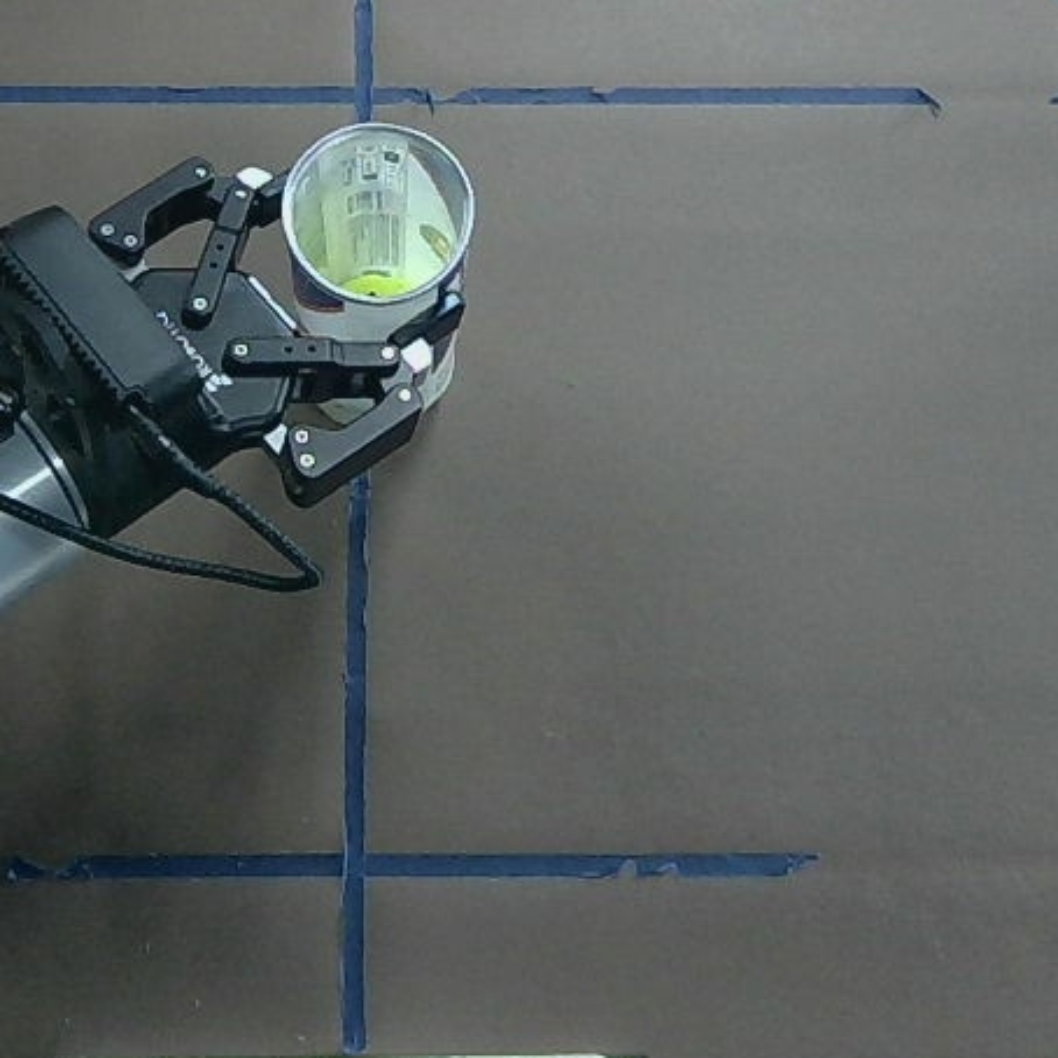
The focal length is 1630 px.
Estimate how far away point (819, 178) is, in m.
0.882
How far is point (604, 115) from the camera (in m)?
0.892
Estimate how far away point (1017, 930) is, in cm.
74.8
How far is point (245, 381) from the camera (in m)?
0.621
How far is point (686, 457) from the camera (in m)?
0.824
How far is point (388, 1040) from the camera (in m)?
0.728
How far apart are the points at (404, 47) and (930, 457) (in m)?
0.355
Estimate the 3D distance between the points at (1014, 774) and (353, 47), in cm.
50.2
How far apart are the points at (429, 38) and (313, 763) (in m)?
0.395
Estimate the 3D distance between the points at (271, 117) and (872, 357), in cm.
34.4
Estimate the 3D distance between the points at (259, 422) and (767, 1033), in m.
0.377
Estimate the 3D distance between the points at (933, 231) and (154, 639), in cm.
45.8
